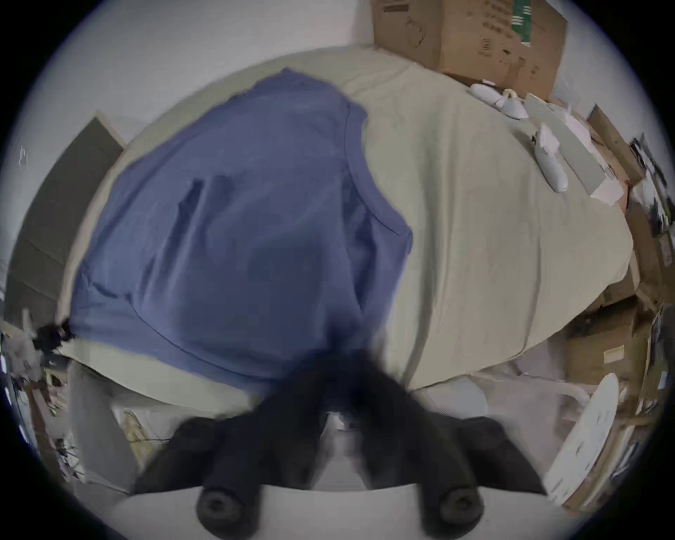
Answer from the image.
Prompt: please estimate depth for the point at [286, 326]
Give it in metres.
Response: 0.121

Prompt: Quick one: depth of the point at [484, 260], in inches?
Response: 5.1

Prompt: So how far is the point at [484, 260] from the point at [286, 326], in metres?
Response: 0.155

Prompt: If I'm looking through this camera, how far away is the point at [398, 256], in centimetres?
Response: 13.8

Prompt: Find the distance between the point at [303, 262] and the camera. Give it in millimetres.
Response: 132

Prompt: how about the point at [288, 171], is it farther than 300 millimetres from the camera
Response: no

